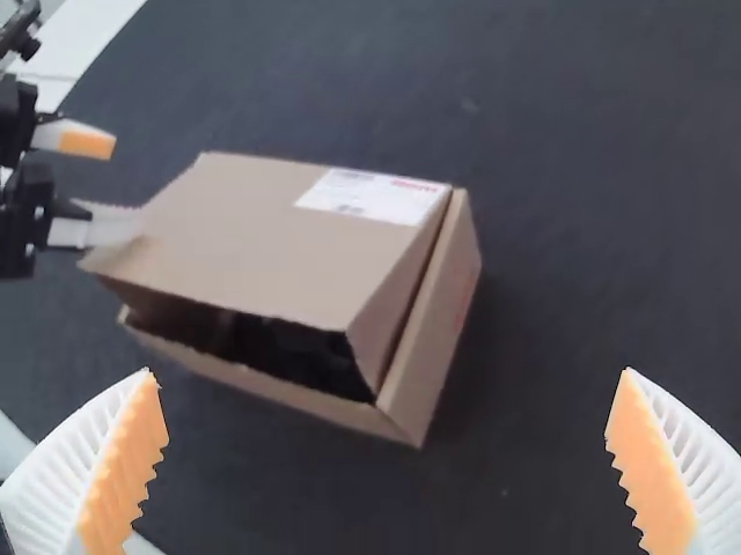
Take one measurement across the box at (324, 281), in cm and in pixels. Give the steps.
Real span ~ 20.0 cm
Edges: (144, 221), (461, 327)
Span in the image = sqrt((461 - 144)**2 + (327 - 221)**2) = 334 px
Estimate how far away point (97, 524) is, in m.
0.09
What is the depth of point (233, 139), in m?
0.51
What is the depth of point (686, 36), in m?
0.46
